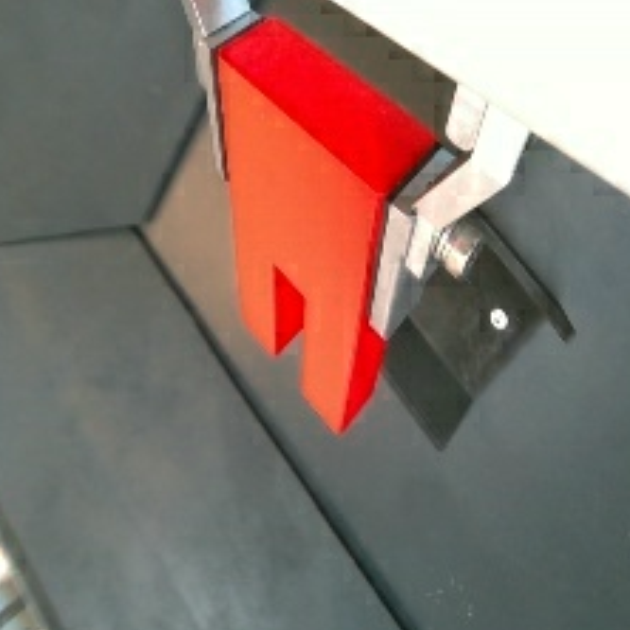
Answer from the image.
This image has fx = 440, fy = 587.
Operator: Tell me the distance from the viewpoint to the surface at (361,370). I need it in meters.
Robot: 0.169 m from the camera.
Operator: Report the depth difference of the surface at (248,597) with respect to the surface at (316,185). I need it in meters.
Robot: Something like 0.235 m.
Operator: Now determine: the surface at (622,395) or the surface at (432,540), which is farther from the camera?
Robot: The surface at (432,540) is further.
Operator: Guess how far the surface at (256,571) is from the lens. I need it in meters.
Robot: 0.368 m, roughly.
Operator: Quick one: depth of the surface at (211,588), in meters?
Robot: It's roughly 0.358 m from the lens.
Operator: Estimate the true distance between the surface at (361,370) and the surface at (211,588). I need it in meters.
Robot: About 0.264 m.
